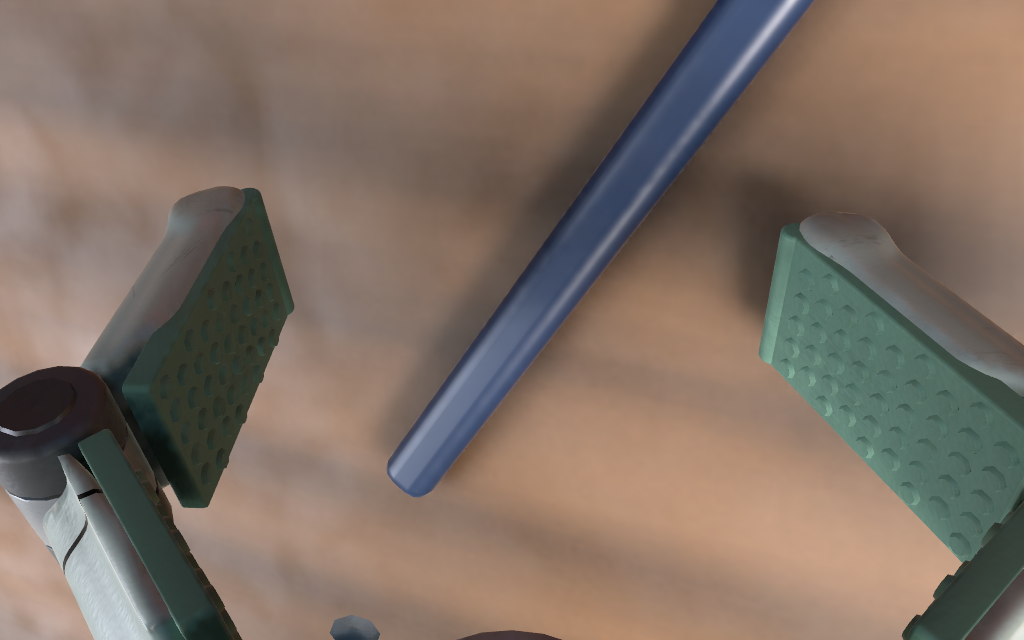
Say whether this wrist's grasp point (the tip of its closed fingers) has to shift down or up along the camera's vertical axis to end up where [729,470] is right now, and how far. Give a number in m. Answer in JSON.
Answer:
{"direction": "down", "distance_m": 0.037}

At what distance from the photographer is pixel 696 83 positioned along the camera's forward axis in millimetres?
121

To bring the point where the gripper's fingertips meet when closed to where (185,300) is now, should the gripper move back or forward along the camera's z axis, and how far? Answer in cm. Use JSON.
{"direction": "back", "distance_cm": 2.4}

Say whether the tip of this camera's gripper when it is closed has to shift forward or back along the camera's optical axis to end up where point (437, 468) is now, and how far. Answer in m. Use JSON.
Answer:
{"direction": "forward", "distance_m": 0.028}

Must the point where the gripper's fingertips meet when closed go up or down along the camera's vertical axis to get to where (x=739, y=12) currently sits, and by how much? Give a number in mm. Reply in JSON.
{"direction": "up", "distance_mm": 31}

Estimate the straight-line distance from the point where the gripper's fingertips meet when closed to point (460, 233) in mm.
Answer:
25

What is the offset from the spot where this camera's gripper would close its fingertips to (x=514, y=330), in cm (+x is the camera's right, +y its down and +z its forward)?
(-0.7, 1.3, 1.0)

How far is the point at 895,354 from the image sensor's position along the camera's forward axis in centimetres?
10.2

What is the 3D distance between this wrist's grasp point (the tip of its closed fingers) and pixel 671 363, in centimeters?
2.9

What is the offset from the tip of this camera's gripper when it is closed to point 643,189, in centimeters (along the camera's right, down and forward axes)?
(1.3, -0.9, -0.6)

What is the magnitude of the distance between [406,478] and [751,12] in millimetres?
104

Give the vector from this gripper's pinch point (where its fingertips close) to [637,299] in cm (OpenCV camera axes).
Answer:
(1.4, 0.8, 0.8)

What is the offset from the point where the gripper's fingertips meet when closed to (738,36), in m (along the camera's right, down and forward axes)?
(0.024, -0.028, -0.018)

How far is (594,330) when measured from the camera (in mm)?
149

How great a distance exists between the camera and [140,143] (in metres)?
0.18

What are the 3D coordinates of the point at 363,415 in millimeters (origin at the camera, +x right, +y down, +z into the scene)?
(-31, 20, 176)

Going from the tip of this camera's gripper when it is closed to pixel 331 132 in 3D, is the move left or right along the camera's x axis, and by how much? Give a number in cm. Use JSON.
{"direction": "left", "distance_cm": 4.1}

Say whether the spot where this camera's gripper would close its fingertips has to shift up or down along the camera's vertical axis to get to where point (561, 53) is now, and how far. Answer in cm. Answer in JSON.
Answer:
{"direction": "up", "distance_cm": 3.1}
